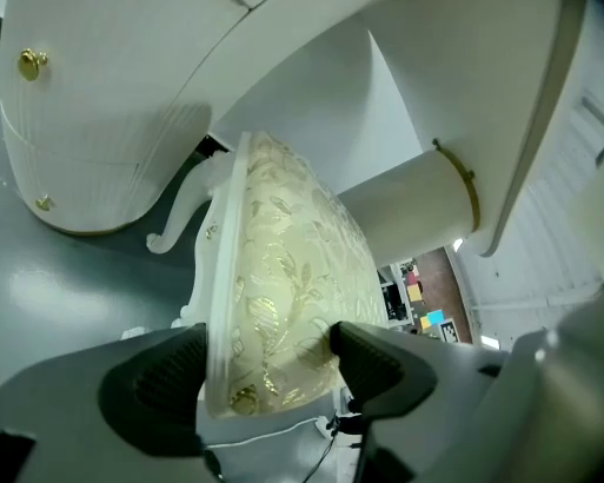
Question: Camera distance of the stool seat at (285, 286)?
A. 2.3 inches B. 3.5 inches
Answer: B.

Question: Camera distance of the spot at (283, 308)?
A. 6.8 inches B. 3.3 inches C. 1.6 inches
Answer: B.

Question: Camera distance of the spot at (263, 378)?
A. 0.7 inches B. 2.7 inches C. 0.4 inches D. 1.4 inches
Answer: B.

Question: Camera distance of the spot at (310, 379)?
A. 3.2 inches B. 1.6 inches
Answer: A.

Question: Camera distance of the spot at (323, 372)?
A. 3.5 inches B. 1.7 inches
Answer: A.

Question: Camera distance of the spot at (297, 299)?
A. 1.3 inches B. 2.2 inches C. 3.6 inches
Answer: C.

